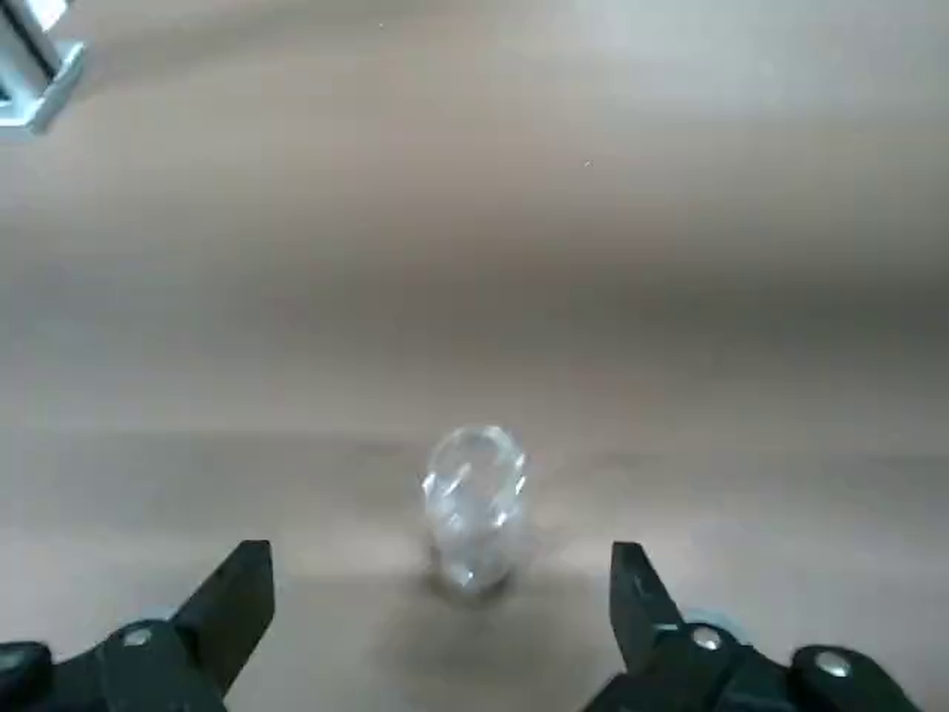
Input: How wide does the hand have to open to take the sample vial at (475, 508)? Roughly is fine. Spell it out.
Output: four centimetres
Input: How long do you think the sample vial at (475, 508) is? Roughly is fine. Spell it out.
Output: six centimetres
